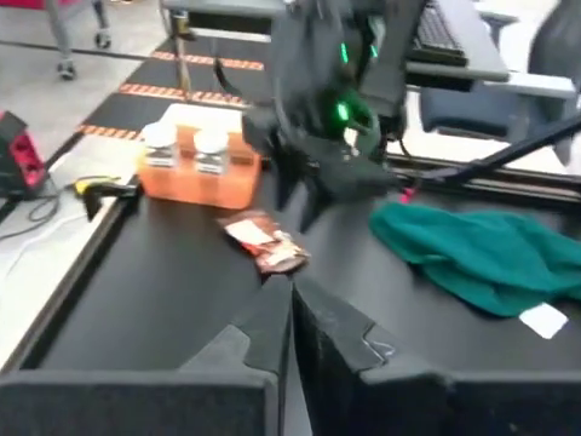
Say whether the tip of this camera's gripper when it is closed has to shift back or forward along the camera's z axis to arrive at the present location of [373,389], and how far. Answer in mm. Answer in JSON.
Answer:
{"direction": "back", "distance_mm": 56}

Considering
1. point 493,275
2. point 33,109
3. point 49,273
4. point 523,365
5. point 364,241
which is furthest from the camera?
point 33,109

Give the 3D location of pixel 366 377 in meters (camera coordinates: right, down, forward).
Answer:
(0.011, 0.023, 0.057)

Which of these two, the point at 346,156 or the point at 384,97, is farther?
the point at 384,97

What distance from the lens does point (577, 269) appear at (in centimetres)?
53.6

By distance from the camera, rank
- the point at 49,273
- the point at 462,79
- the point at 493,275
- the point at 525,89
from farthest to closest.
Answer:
1. the point at 49,273
2. the point at 525,89
3. the point at 462,79
4. the point at 493,275

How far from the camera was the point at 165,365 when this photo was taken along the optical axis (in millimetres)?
428

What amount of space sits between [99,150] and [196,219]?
182.8 cm

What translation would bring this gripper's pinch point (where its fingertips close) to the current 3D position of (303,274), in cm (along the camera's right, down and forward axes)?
(1.6, 5.6, 42.4)

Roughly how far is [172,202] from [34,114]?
7.694ft

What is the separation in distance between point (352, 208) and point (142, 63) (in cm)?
289.0

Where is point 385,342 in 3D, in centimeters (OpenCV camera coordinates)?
(1.6, 2.1, 6.8)

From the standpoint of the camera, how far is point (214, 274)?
523 millimetres

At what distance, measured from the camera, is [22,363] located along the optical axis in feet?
1.312

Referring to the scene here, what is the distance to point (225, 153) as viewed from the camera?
572 mm

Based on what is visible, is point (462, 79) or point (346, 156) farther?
point (462, 79)

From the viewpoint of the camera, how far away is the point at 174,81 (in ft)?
9.107

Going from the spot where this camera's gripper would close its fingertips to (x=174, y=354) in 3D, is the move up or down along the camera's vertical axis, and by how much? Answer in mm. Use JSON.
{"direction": "down", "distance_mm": 136}

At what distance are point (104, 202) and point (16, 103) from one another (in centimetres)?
250.9

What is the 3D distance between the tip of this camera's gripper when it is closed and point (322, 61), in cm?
24.3

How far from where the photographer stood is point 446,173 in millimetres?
671

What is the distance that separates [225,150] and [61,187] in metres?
1.686

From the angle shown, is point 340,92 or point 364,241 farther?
point 364,241

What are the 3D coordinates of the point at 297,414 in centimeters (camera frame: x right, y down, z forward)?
(0.6, 20.3, 40.4)

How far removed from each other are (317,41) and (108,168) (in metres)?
1.978

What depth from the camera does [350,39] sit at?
0.319 m

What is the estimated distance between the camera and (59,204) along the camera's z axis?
1.788 m
